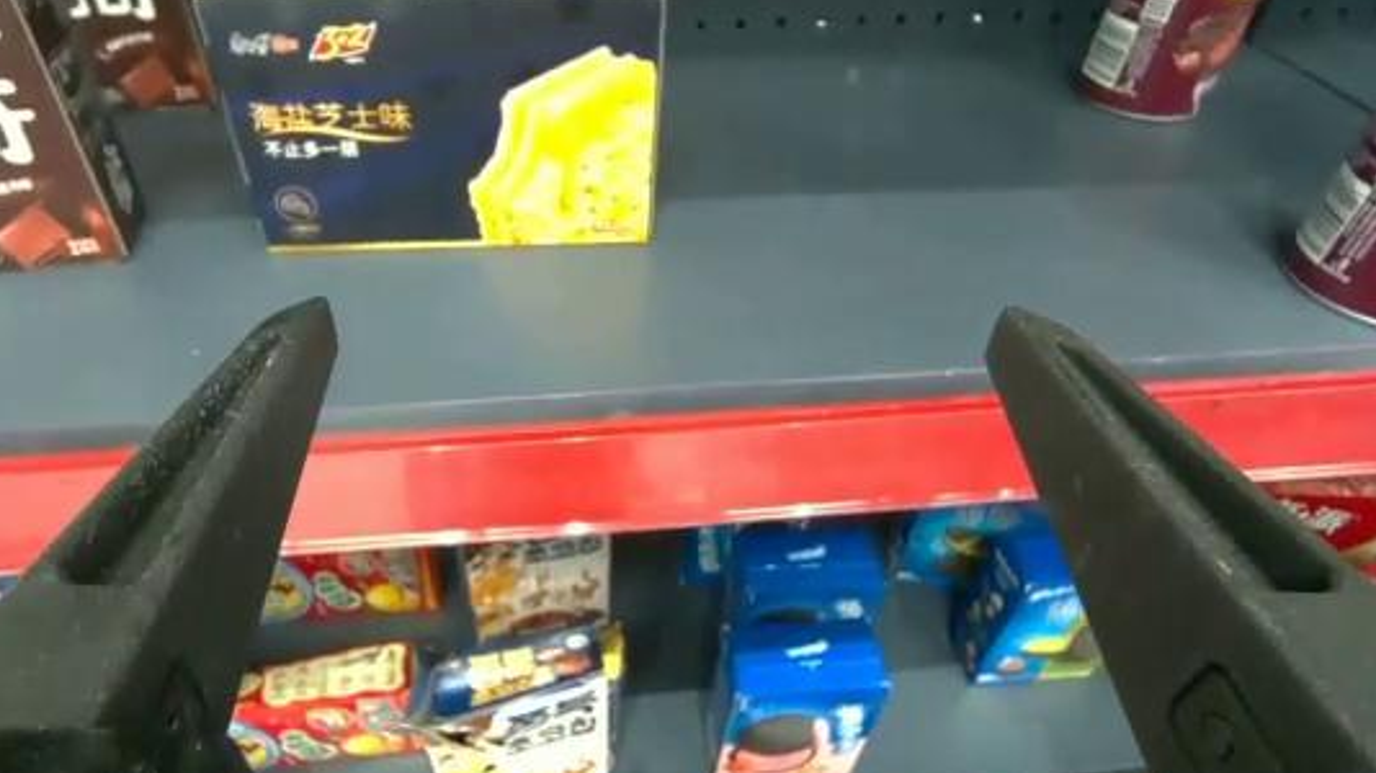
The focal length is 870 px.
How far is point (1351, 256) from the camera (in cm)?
32.5
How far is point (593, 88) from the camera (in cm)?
30.8
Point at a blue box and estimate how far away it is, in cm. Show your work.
Position in the image: (457, 104)
Endpoints: (224, 109), (660, 101)
Apparent span = sqrt((660 - 224)^2 + (109 - 101)^2) = 436 px
True span: about 15.4 cm
Depth = focal length * true span / apparent span = 870 * 15.4 / 436 = 30.7 cm
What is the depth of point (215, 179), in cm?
38.9
